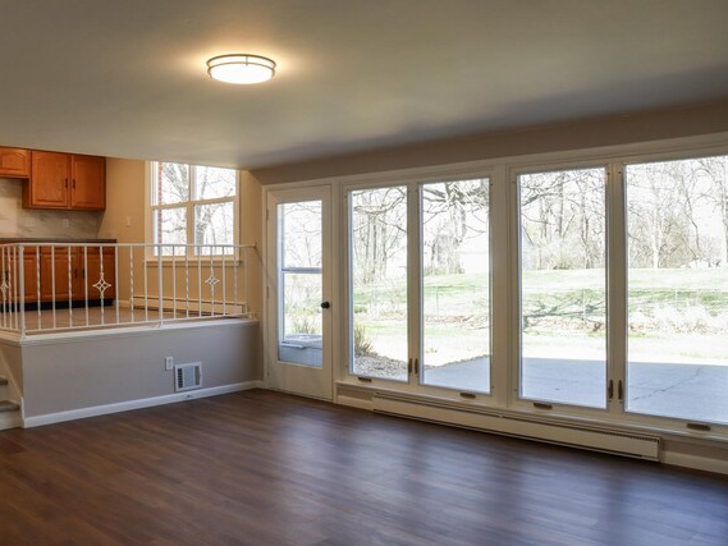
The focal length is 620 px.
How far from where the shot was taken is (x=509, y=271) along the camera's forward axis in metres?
4.43

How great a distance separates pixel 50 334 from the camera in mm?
4982

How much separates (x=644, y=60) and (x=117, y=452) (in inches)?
151

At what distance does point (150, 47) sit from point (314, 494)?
2309mm

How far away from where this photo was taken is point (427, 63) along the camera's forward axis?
2903mm

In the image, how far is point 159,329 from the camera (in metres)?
5.53

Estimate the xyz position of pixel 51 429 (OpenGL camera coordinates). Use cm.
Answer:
(-235, -118, -469)

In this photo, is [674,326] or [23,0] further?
[674,326]

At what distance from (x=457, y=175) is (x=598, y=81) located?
1.64 meters

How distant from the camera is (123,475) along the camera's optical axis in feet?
11.9

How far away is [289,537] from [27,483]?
5.66ft

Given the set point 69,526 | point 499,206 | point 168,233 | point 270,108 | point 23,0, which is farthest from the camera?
point 168,233

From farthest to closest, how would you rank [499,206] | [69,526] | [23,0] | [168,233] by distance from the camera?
[168,233], [499,206], [69,526], [23,0]

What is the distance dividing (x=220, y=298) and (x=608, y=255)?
4139 mm

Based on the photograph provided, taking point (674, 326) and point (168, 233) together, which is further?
point (168, 233)

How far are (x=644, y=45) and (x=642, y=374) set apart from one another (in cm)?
211

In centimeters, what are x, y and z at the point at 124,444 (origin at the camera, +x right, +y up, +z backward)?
(-164, -118, -427)

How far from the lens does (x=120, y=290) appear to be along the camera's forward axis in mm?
8544

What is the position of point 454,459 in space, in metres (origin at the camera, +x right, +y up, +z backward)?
(0.56, -1.16, -3.87)

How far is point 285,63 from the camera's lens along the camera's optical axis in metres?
2.88

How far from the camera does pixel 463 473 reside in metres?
3.60

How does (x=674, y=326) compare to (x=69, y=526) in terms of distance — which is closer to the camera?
(x=69, y=526)

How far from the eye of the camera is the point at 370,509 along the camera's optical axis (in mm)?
3070
